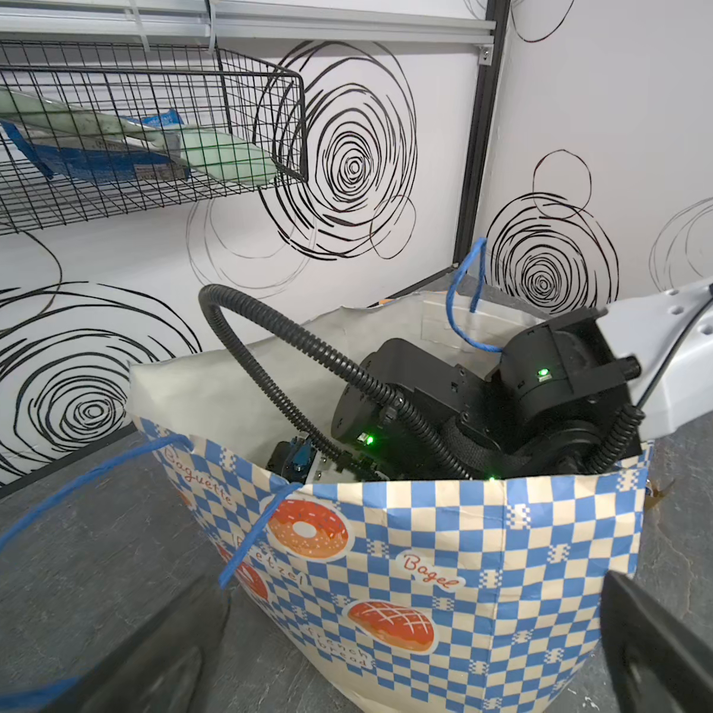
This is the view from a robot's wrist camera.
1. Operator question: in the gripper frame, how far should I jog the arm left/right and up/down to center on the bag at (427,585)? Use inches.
0.3 inches right and 3.6 inches down.
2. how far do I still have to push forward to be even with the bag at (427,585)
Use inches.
2.7 inches.
